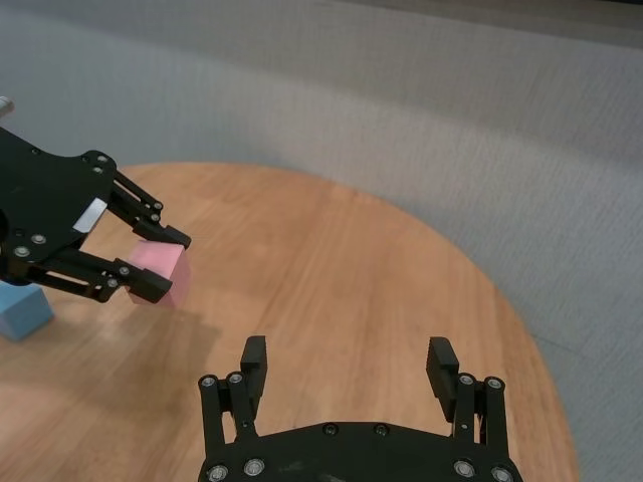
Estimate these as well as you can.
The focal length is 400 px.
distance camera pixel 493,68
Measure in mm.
378 millimetres
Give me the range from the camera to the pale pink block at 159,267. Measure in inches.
9.3 inches
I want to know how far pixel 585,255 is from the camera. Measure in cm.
41.6 centimetres
